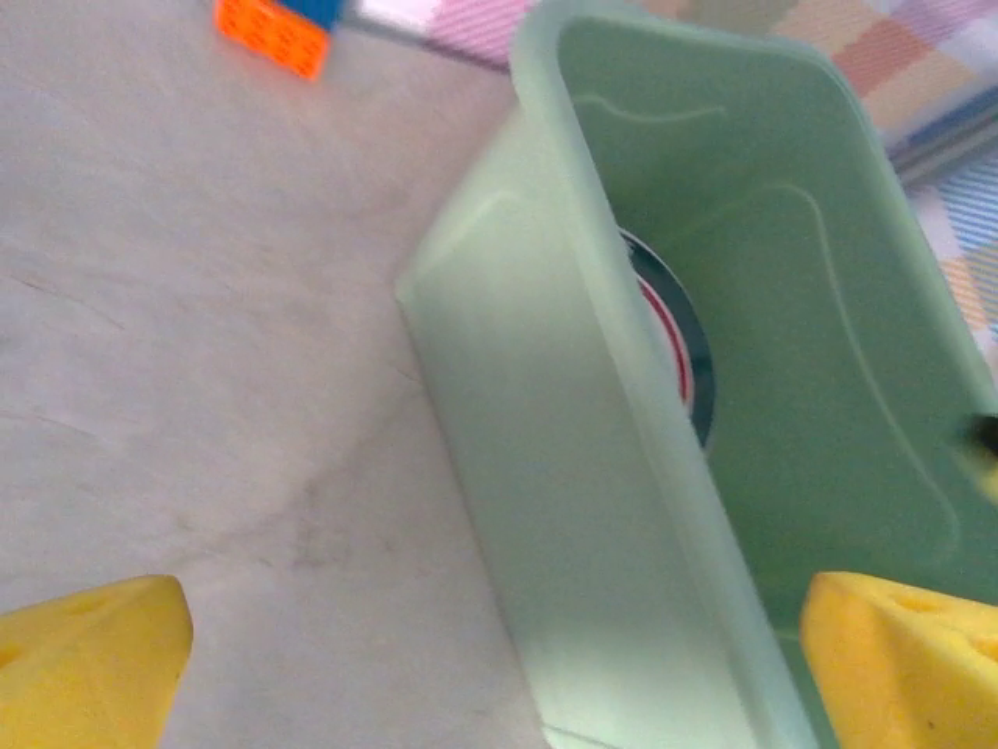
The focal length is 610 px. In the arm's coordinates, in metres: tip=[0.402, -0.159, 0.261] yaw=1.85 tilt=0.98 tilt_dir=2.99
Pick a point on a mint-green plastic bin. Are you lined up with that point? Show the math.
Mint-green plastic bin: at (652, 562)
Spot straight below the gripper: (221, 626)
Error right in the picture ≈ 0.120 m
Error up in the picture ≈ 0.021 m
Picture right, in the arm's axes = (cos(yaw), sin(yaw)) = (cos(1.85), sin(1.85)) = (-0.276, 0.961)
Picture up, in the arm's axes = (-sin(yaw), cos(yaw)) = (-0.961, -0.276)
Move = error right × picture right + error up × picture up = 0.120 × (-0.276, 0.961) + 0.021 × (-0.961, -0.276) = (-0.053, 0.110) m
Target = tip + move = (0.402, -0.159) + (-0.053, 0.110) = (0.349, -0.049) m
Length of the move = √((-0.053)² + 0.110²) = 0.122 m
Lined up (within 0.02 m)? 0.122 ≥ 0.02, so no
